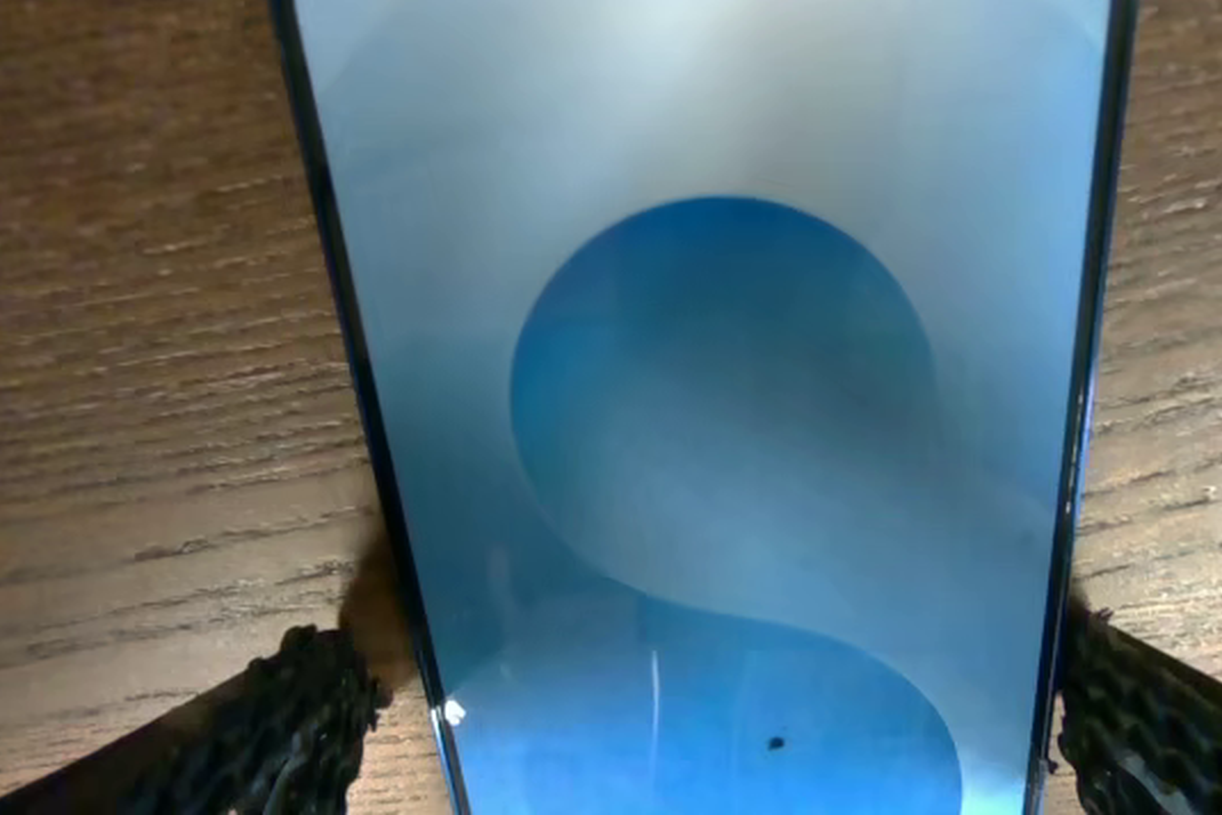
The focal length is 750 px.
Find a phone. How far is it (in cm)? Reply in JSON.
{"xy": [716, 213], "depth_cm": 7.5}
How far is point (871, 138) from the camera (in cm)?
7.3
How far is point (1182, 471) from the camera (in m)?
0.089
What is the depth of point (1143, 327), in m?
0.083
